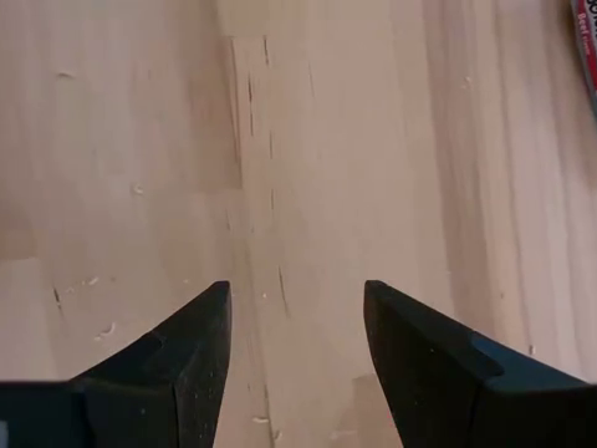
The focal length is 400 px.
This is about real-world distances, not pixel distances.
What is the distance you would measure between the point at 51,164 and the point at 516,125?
246 mm

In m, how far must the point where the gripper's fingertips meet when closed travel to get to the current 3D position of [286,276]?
0.085

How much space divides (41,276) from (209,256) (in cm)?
7.0

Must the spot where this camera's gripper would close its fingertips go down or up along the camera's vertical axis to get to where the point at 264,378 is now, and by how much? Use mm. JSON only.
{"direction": "down", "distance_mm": 54}

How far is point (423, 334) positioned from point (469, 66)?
0.666ft

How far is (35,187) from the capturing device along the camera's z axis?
0.157m

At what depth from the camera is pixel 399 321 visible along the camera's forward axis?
0.085 meters

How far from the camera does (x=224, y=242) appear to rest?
0.603 feet

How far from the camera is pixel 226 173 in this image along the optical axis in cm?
18.5

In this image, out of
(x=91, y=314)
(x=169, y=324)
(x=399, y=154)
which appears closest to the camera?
(x=169, y=324)

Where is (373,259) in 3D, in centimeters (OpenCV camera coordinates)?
(3.8, 1.8, 21.0)

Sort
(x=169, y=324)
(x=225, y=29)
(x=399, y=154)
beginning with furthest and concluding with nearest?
(x=399, y=154)
(x=225, y=29)
(x=169, y=324)

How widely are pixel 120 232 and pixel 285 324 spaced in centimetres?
8.7

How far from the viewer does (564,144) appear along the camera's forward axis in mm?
255

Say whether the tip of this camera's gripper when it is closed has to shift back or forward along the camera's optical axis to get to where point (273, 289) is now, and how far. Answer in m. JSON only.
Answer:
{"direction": "forward", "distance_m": 0.082}

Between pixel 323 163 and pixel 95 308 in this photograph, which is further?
pixel 323 163

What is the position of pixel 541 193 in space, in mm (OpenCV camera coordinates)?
(143, -18, 249)

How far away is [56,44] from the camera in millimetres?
161

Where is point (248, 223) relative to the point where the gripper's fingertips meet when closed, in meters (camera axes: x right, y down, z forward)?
(-0.025, -0.019, 0.078)

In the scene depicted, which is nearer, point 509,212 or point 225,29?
point 225,29

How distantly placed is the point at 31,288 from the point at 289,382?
12.2 centimetres

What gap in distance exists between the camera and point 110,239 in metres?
0.167

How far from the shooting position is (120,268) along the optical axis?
0.168 metres

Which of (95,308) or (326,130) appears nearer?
(95,308)

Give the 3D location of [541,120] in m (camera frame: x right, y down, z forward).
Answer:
(0.143, -0.061, 0.249)

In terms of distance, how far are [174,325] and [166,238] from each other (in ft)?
0.348

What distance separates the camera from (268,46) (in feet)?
0.631
